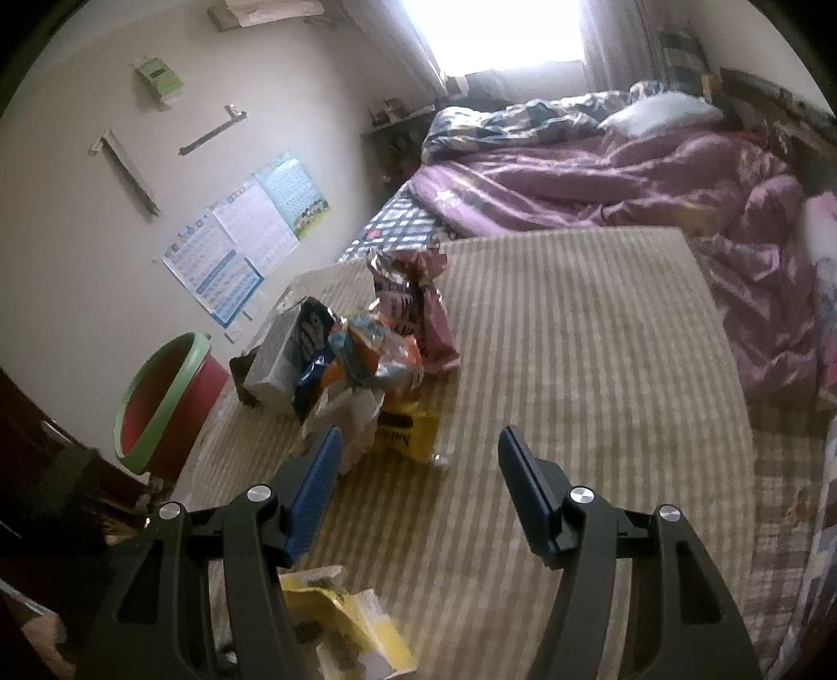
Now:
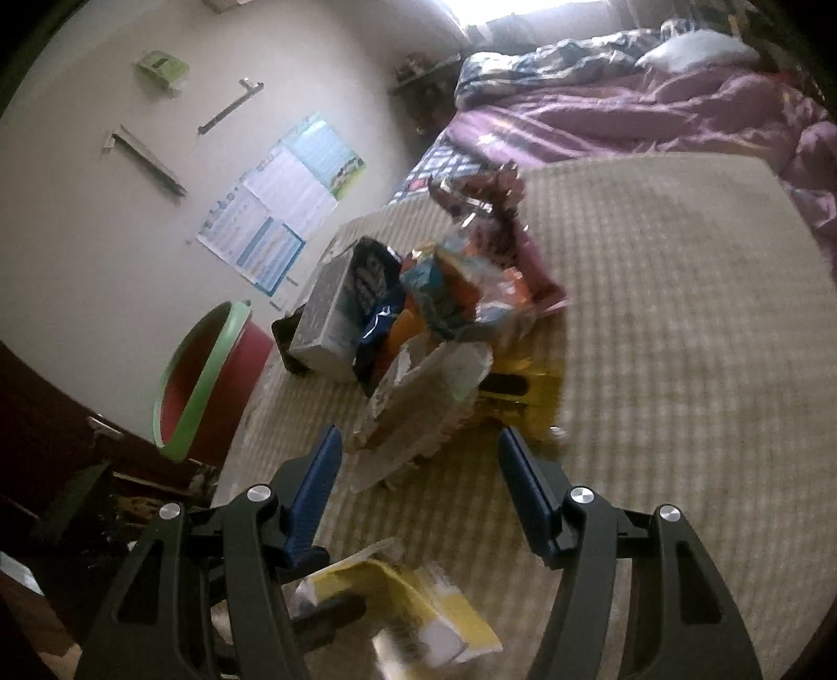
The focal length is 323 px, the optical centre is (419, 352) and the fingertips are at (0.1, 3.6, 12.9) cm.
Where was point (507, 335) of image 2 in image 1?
[401, 386]
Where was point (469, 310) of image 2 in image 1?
[371, 367]
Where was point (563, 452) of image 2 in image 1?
[445, 476]
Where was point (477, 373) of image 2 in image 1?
[372, 412]
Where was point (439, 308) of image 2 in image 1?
[351, 364]
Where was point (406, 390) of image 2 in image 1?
[324, 420]
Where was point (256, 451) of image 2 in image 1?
[208, 469]
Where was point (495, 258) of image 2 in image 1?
[407, 324]
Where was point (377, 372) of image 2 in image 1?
[309, 407]
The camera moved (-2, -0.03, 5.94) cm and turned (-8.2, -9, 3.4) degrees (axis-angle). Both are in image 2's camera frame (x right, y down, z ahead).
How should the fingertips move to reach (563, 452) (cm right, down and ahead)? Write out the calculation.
In image 1: (445, 476)
Lens distortion: too large to triangulate
Depth ~ 14.5 cm
Right of the camera ~ 7.2 cm
Down from the camera ~ 5.0 cm
Offset = (right, down, depth) - fingertips = (7.2, 5.0, 14.5) - (0.1, 3.6, 12.9) = (7.1, 1.4, 1.6) cm
Is that point where the fingertips would close? no
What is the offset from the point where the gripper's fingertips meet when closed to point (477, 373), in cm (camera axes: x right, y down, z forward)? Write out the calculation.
In image 1: (372, 412)
Lens distortion: small
Without the rotation = (372, 412) rotated by (8.2, 9, -3.4) degrees = (426, 366)
Shift in x = 426 - 477 = -51 px
Pixels from centre = 426 - 419 = 7 px
Depth = (focal length * move right - pixels from centre * move ahead) / shift = (323 * (-2) - 7 * 5.94) / (-51) = (-646 - 41.58) / (-51) = -687.58 / (-51) = 13.5 cm
Right of the camera = (x - centre x) * depth / focal length = (477 - 419) * 13.5 / 323 = 2.4 cm
Down from the camera = (y - centre y) * depth / focal length = (373 - 352) * 13.5 / 323 = 0.9 cm
Offset = (right, down, depth) - fingertips = (2.4, 0.9, 13.5) - (0.1, 3.6, 12.9) = (2.3, -2.7, 0.6) cm
Is that point where the fingertips would close? no
